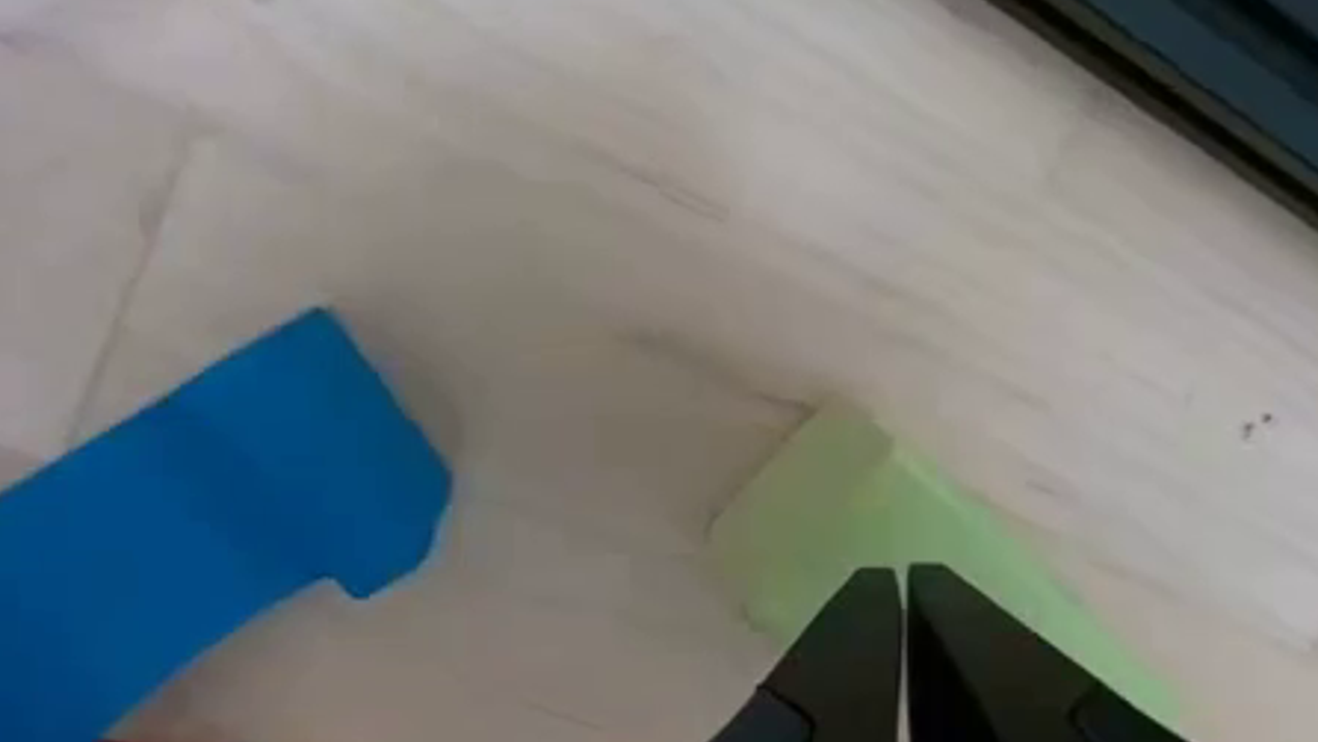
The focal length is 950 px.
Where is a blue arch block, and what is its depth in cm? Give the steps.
Location: (137, 566)
Endpoints: (57, 458), (183, 665)
Apparent span = √((183 − 57)² + (665 − 458)²) = 242 px
Physical span ≈ 2.8 cm
Distance from the camera = focal length × physical span / apparent span = 950 × 2.8 / 242 = 11.0 cm
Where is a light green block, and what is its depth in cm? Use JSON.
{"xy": [834, 509], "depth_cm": 14.5}
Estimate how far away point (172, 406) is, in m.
0.11
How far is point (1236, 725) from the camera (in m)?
0.17
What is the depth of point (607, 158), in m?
0.12
